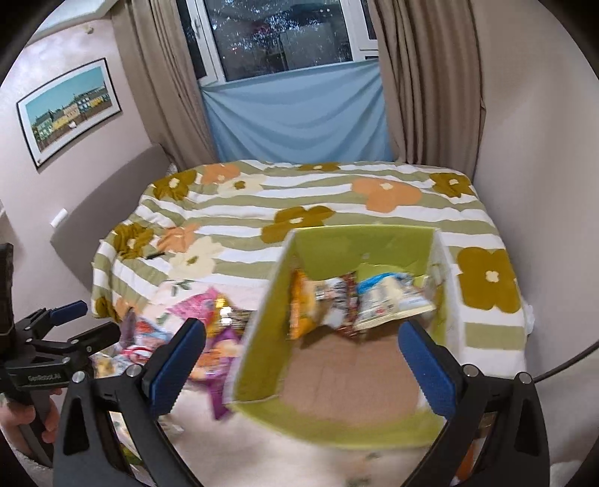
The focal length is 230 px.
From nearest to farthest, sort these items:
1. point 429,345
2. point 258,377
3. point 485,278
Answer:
point 429,345 → point 258,377 → point 485,278

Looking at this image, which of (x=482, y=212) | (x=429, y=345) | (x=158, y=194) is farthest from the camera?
(x=158, y=194)

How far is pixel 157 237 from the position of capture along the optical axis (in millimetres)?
912

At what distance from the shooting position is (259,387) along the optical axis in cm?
24.6

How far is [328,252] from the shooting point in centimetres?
36.9

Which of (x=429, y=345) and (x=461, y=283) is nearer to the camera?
(x=429, y=345)

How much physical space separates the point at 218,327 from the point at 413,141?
1248 millimetres

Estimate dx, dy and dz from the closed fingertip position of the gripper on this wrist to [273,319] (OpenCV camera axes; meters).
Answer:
(-0.034, 0.047, 0.163)

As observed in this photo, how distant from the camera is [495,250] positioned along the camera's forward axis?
1.722ft

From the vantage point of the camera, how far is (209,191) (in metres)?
1.08

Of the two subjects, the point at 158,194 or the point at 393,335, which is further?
the point at 158,194

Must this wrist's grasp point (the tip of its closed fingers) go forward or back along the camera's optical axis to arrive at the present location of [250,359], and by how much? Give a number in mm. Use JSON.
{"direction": "forward", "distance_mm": 109}

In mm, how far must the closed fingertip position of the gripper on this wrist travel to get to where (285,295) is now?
195

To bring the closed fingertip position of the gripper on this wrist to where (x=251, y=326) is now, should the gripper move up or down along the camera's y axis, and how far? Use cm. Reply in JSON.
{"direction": "down", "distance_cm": 4.5}

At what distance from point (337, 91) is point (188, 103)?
0.90 m

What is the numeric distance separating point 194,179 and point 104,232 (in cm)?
59.8

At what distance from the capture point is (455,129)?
2.923 feet

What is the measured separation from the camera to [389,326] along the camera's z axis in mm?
315

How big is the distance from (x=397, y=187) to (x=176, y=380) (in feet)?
2.92

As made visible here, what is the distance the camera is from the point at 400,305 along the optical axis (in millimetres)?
278

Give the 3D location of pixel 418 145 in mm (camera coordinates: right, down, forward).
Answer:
(635, -588, 1006)

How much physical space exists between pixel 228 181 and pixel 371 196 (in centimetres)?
71.4

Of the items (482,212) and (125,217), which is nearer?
(482,212)

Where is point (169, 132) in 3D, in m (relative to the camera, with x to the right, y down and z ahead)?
(-0.874, -0.828, 1.210)

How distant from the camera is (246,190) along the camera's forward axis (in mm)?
1008

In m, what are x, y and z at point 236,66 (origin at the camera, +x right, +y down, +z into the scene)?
(-0.377, -1.147, 1.003)

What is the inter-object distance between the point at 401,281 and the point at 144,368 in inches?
12.61
